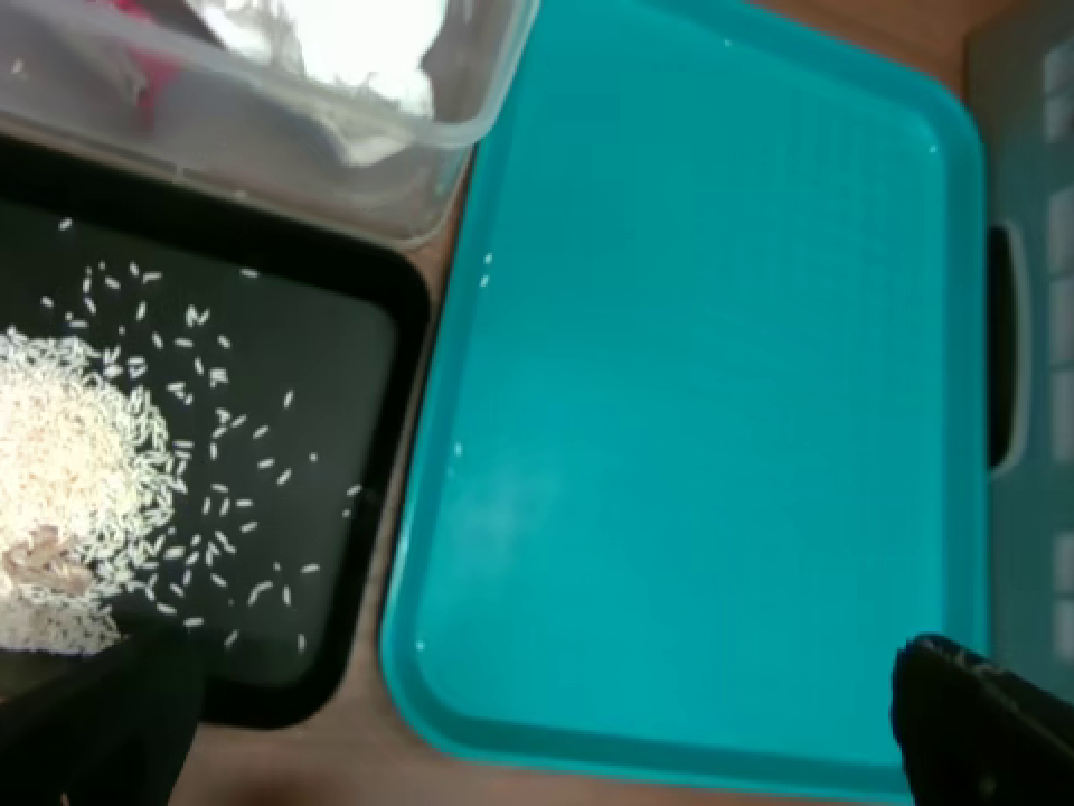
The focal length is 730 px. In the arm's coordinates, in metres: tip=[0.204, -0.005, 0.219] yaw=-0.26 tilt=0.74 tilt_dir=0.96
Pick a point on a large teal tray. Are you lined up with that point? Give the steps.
Large teal tray: pixel (694, 511)
Where the gripper would land if lowered vertically: (388, 604)
Error right in the picture ≈ 0.146 m
Error up in the picture ≈ 0.043 m
Picture right, in the arm's axes = (cos(yaw), sin(yaw)) = (cos(-0.26), sin(-0.26)) = (0.966, -0.257)
Picture up, in the arm's axes = (-sin(yaw), cos(yaw)) = (0.257, 0.966)
Move = error right × picture right + error up × picture up = 0.146 × (0.966, -0.257) + 0.043 × (0.257, 0.966) = (0.152, 0.004) m
New position = tip + move = (0.204, -0.005) + (0.152, 0.004) = (0.356, -0.001) m
Length of the move = √(0.152² + 0.004²) = 0.152 m
Lined up (within 0.02 m)? 0.152 ≥ 0.02, so no
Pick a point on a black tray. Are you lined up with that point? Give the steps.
Black tray: pixel (321, 321)
Where the gripper would land if lowered vertically: (388, 604)
Error right in the picture ≈ -0.035 m
Error up in the picture ≈ 0.121 m
Picture right, in the arm's axes = (cos(yaw), sin(yaw)) = (cos(-0.26), sin(-0.26)) = (0.966, -0.257)
Picture up, in the arm's axes = (-sin(yaw), cos(yaw)) = (0.257, 0.966)
Move = error right × picture right + error up × picture up = -0.035 × (0.966, -0.257) + 0.121 × (0.257, 0.966) = (-0.003, 0.126) m
New position = tip + move = (0.204, -0.005) + (-0.003, 0.126) = (0.201, 0.121) m
Length of the move = √((-0.003)² + 0.126²) = 0.126 m
Lined up (within 0.02 m)? 0.126 ≥ 0.02, so no
